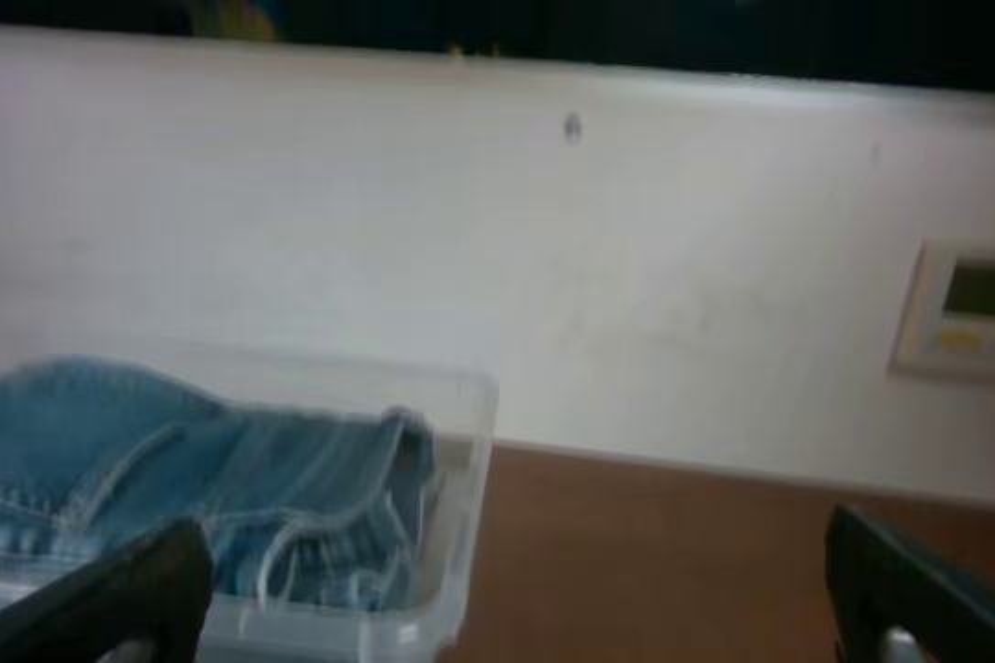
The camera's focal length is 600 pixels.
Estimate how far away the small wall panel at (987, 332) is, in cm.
59.1
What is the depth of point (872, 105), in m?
0.538
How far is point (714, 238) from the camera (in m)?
0.582
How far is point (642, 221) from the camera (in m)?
0.587
